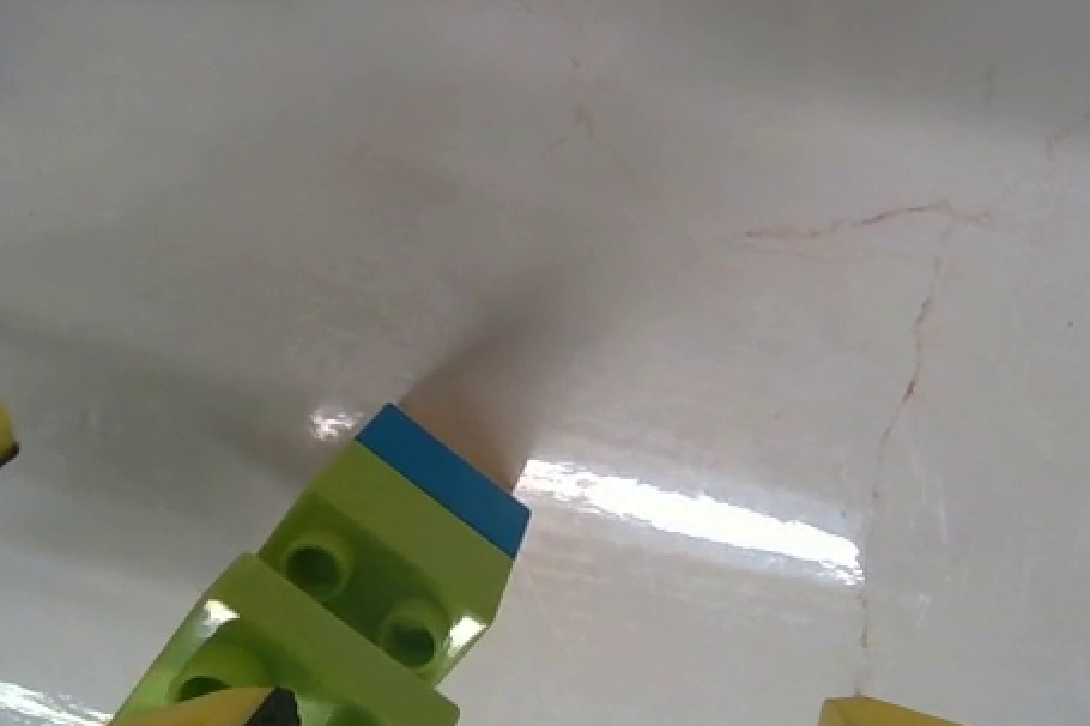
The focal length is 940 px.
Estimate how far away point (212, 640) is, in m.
0.13
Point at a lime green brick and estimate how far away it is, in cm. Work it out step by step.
Position in the image: (367, 542)
Endpoints: (302, 494), (482, 632)
Size in pixels = √((482 - 302)² + (632 - 494)²) = 227 px
True size ≈ 3.7 cm
Depth = focal length × true size / size in pixels = 940 × 3.7 / 227 = 15.3 cm
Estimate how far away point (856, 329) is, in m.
0.18
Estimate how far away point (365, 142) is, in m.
0.19
